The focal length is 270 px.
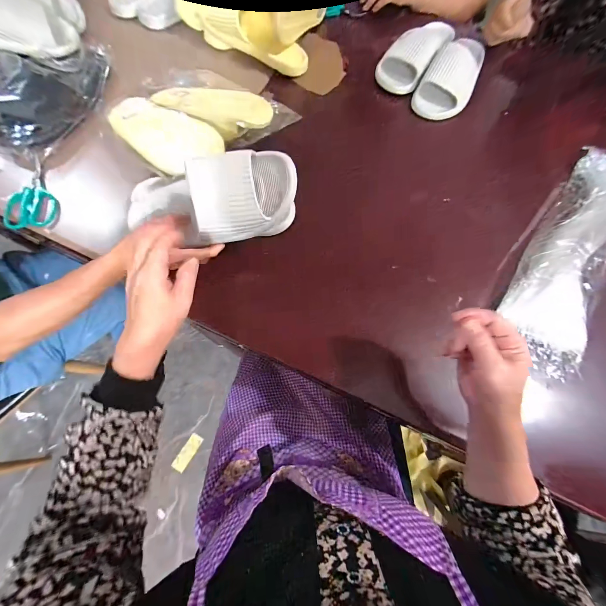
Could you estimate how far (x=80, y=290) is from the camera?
0.41m

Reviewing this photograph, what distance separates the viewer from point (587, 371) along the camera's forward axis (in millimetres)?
465

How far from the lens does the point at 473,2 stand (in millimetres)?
717

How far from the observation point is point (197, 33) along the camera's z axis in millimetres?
672

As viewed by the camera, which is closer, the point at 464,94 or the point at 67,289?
the point at 67,289

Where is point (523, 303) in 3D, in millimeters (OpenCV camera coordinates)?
(352, 0, 438)

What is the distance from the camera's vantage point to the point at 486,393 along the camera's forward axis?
293mm

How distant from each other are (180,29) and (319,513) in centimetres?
102.1

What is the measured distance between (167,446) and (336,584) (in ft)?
3.50

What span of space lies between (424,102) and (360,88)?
15.1cm

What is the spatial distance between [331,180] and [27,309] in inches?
23.11

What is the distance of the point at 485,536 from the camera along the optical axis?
12.25 inches

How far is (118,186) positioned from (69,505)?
52.7 centimetres

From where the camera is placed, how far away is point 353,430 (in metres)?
0.59

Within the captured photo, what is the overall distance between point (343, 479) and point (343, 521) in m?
0.21

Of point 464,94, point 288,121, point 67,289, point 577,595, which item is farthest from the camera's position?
point 464,94

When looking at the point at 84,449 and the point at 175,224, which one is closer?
the point at 84,449

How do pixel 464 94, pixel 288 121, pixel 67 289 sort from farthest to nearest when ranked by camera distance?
pixel 464 94
pixel 288 121
pixel 67 289

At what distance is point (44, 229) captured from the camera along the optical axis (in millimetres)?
489

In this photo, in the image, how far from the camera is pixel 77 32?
2.031 ft

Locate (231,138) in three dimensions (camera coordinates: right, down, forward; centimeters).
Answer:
(-12.4, -28.5, 47.5)

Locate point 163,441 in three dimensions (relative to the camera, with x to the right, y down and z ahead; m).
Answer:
(-0.532, 0.529, 1.049)

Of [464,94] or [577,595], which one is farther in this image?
[464,94]
